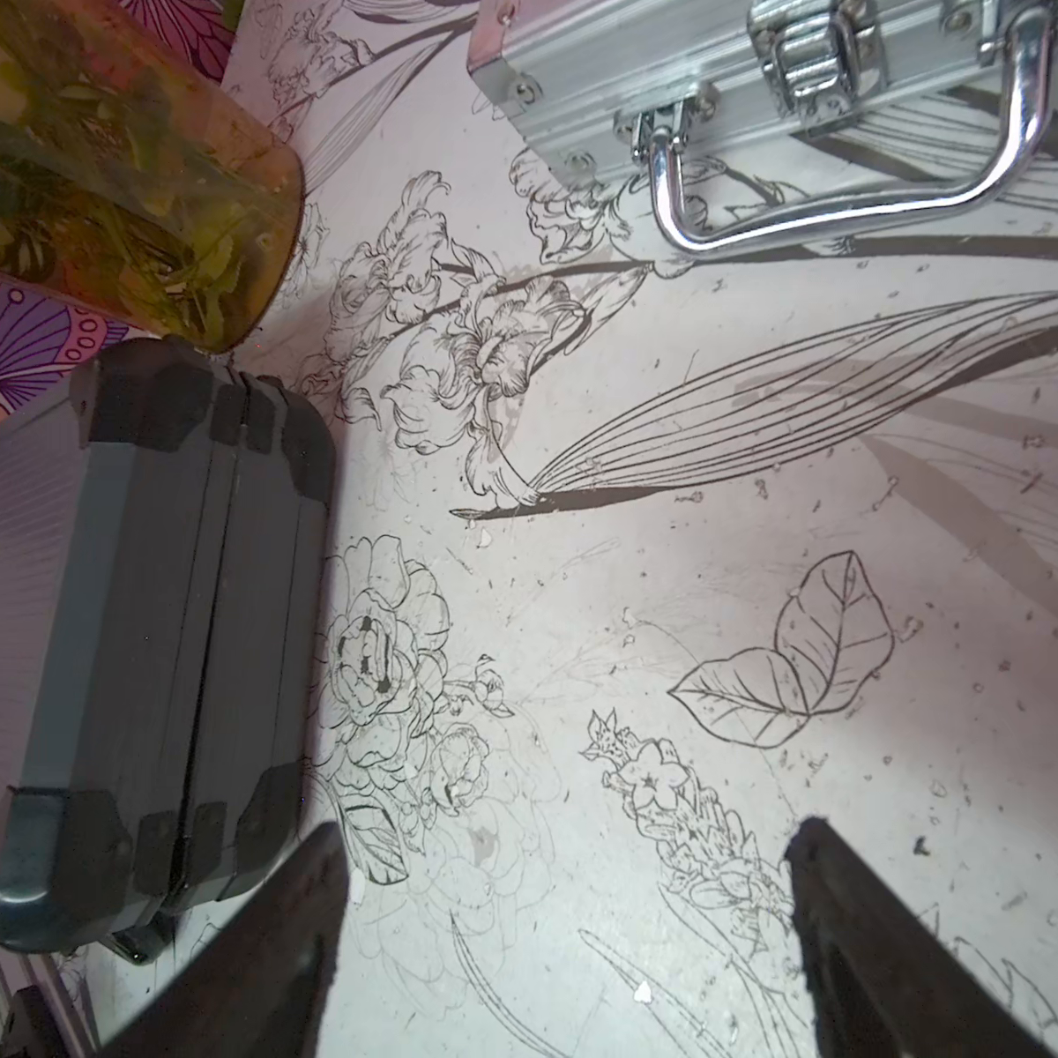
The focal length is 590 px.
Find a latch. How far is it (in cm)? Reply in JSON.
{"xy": [813, 38], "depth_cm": 15.6}
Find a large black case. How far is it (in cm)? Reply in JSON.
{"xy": [72, 743], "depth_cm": 20.4}
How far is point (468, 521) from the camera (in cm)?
24.8
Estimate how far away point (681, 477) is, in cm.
19.6
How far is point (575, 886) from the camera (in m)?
0.191
